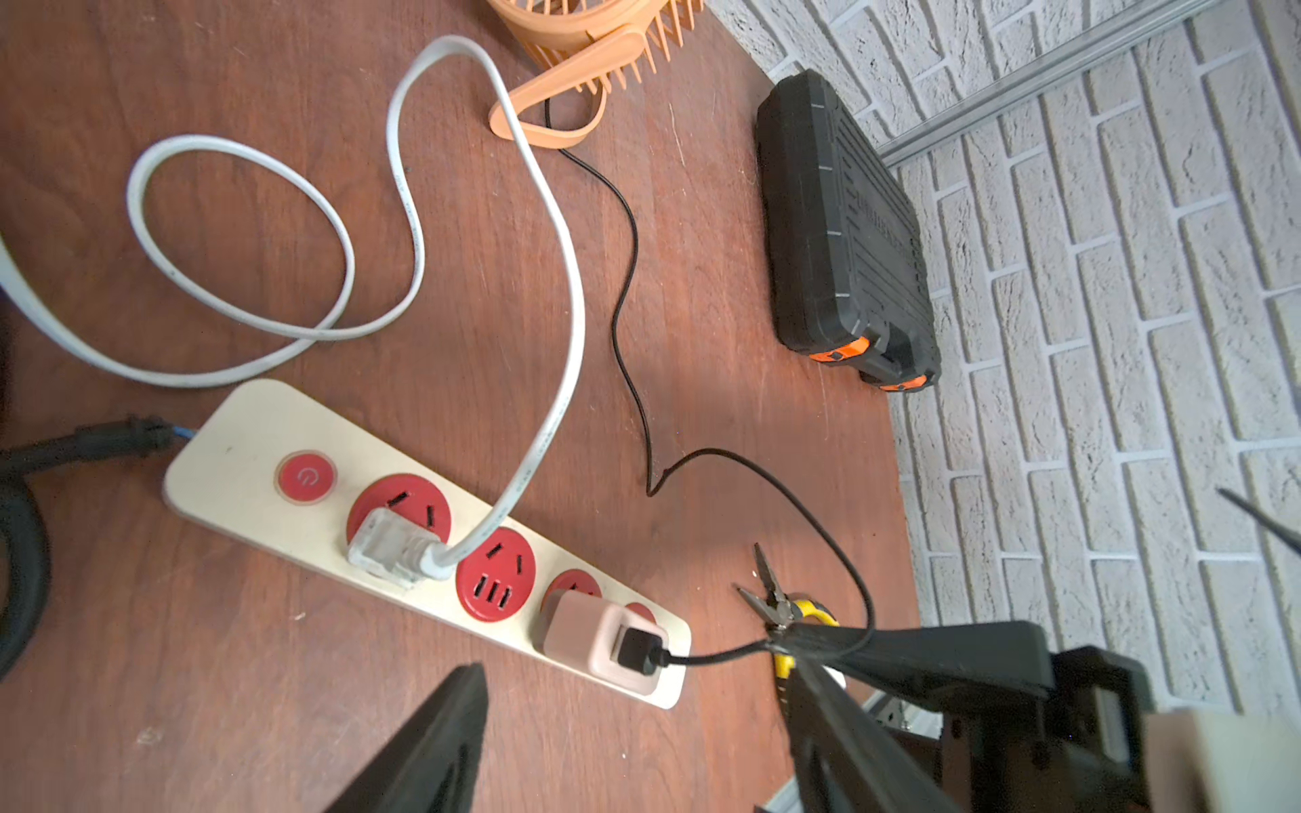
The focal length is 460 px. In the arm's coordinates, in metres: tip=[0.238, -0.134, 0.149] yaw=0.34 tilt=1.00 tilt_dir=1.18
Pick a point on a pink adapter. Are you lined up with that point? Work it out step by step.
Pink adapter: pixel (587, 637)
Where the gripper would land if lowered straight down: (425, 607)
Offset right in the picture ≈ 0.048 m
Offset up in the picture ≈ -0.013 m
Picture right, in the arm's axes = (cos(yaw), sin(yaw)) = (cos(0.34), sin(0.34)) = (0.943, 0.333)
Picture up, in the arm's axes = (-sin(yaw), cos(yaw)) = (-0.333, 0.943)
Move = offset right × picture right + offset up × picture up = 0.048 × (0.943, 0.333) + (-0.013) × (-0.333, 0.943) = (0.050, 0.004) m
Goal = tip + move = (0.238, -0.134) + (0.050, 0.004) = (0.288, -0.130) m
Length of the move = √(0.050² + 0.004²) = 0.050 m
Lined up (within 0.02 m)? 0.050 ≥ 0.02, so no
